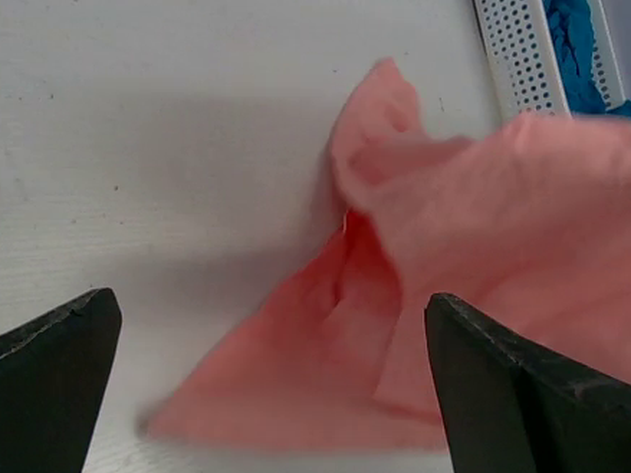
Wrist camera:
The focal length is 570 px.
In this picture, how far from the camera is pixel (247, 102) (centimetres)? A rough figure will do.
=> 42
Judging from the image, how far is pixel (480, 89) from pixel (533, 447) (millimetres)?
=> 657
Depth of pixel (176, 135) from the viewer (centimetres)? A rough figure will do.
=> 37
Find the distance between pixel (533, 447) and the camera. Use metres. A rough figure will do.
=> 0.09
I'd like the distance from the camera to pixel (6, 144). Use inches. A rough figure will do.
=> 12
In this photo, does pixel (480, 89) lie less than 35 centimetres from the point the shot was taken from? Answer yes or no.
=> no
